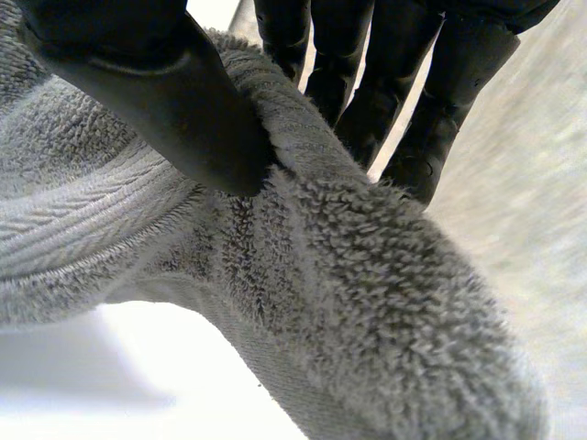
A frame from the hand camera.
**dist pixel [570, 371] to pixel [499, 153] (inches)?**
11.8

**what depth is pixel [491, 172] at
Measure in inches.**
20.2

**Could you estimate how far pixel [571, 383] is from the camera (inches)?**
18.1

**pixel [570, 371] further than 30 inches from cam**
No

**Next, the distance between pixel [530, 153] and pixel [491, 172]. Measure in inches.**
2.1

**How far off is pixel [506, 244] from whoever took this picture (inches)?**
19.7

